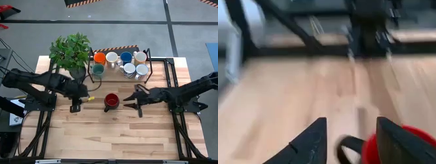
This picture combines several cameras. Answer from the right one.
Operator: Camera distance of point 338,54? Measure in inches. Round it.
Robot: 26
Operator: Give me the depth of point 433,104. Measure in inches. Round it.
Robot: 17
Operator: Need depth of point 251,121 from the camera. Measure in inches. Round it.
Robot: 17
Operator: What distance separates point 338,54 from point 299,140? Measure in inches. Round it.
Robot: 23
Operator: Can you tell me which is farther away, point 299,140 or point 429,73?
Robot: point 429,73
